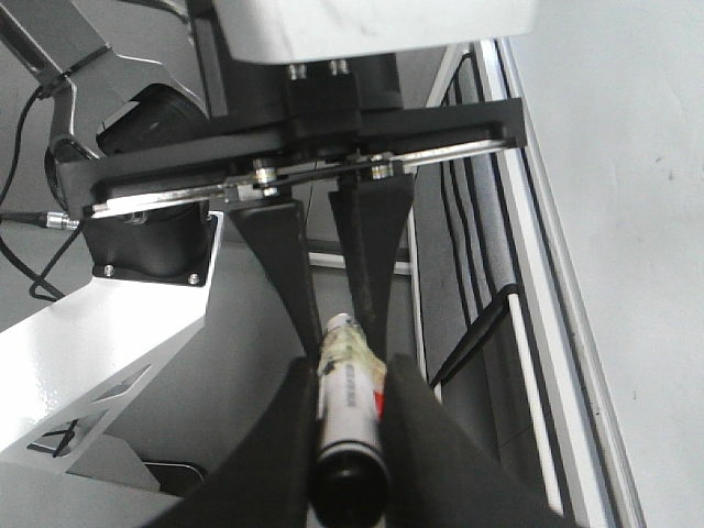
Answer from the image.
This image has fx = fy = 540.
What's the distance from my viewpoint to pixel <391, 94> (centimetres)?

Looks like 17.4 centimetres.

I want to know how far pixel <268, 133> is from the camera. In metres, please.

0.163 metres or so.

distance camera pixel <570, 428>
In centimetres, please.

Roughly 41.5 centimetres.

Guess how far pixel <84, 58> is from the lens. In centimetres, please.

About 34.0 centimetres.

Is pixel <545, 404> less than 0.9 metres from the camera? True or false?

true

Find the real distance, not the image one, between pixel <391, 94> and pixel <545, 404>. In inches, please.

15.1 inches or so.

